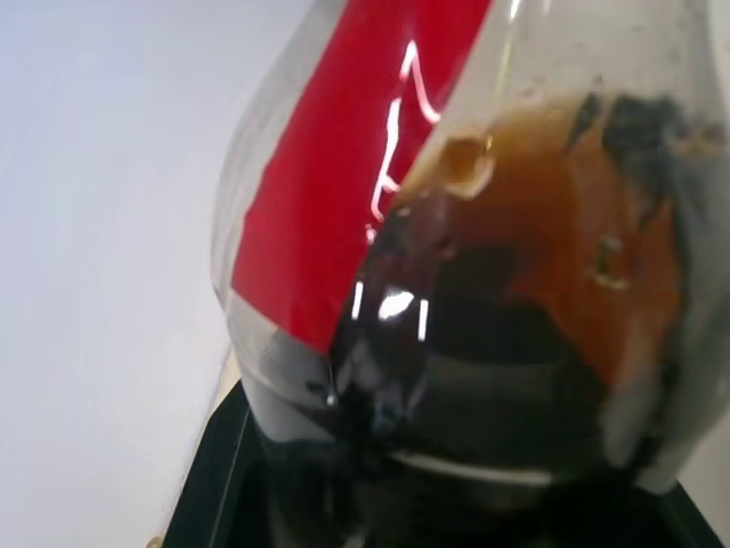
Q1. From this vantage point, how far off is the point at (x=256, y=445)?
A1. about 6.0 cm

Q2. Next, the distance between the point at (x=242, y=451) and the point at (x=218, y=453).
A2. about 0.5 cm

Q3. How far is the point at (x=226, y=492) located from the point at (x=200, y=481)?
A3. about 0.6 cm

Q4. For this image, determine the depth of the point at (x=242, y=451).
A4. about 6.2 cm

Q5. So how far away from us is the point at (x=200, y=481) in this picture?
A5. about 6.5 cm

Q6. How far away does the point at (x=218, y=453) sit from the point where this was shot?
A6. about 6.5 cm

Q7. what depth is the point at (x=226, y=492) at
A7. about 6.2 cm

